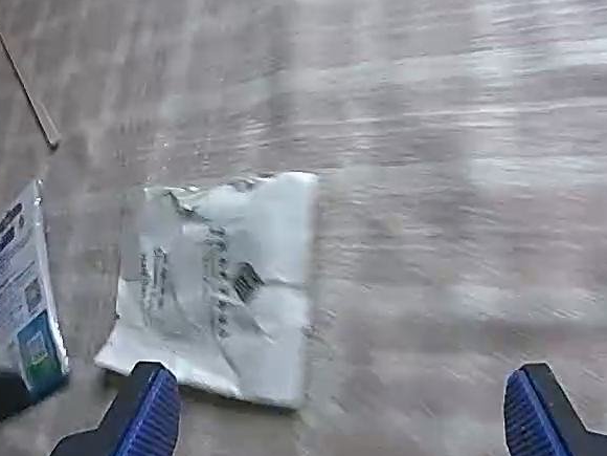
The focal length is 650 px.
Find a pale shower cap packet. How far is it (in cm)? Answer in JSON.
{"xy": [217, 266], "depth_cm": 24.2}
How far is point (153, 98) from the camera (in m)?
0.291
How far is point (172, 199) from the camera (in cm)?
26.4
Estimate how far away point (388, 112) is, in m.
0.222
